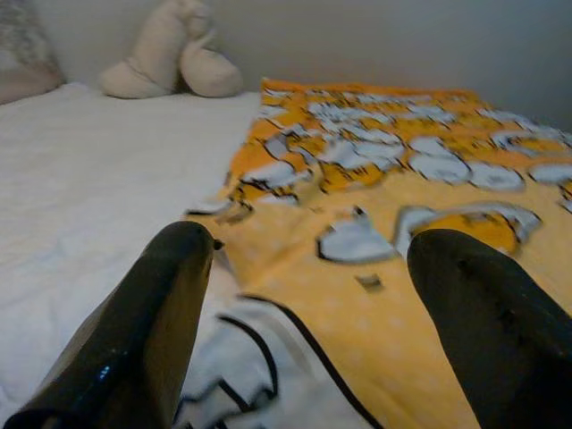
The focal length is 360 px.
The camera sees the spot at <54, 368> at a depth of 58 mm.
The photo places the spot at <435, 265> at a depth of 91 mm.
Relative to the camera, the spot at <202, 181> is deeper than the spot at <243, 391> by 326 mm.
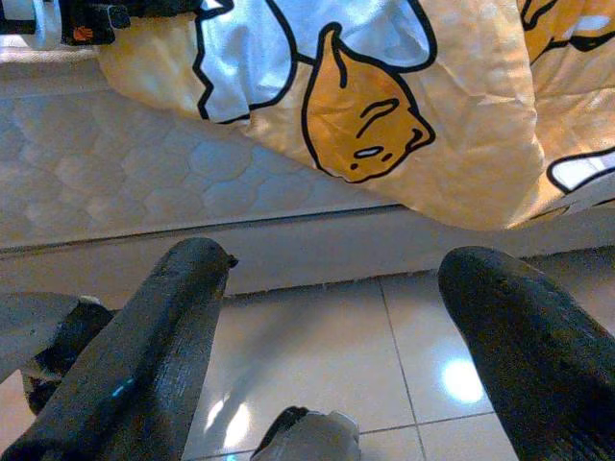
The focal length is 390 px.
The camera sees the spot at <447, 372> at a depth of 659 mm.
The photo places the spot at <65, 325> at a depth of 381 mm.
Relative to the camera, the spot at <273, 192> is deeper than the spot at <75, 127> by 108 mm.
